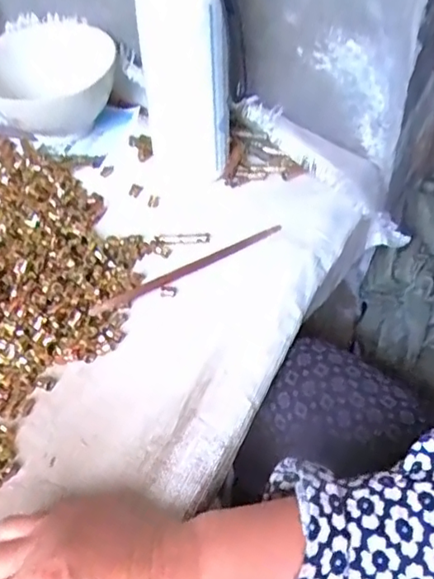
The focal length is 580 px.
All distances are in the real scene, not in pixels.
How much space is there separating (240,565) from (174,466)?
8.5 cm

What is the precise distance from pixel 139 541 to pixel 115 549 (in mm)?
16

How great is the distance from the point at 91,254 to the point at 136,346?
0.106 meters

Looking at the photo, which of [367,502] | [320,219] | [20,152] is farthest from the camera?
[20,152]

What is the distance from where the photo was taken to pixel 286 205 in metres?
0.544

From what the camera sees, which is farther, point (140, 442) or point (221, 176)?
point (221, 176)

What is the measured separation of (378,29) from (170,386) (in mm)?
353

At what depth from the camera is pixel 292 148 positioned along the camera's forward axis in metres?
0.581

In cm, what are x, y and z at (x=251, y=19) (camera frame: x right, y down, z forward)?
(3.3, -25.3, 56.6)

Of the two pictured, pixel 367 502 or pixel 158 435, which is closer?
pixel 367 502

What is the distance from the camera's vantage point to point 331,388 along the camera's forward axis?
433 mm

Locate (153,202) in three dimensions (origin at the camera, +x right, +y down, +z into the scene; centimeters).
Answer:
(-6.1, -8.3, 57.1)

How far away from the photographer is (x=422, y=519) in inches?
11.67

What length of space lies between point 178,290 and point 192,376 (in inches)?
3.58

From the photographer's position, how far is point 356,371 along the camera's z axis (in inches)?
17.41

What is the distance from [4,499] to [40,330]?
0.135 m

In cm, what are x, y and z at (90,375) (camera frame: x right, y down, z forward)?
(-9.6, 6.6, 44.3)

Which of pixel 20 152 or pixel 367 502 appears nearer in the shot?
pixel 367 502

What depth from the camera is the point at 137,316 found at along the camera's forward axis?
47.8 centimetres

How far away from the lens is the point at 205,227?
1.760 ft

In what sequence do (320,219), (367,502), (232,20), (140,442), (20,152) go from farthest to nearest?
1. (20,152)
2. (320,219)
3. (232,20)
4. (140,442)
5. (367,502)

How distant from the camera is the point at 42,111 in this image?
1.970 feet

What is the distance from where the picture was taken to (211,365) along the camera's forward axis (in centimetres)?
43.6
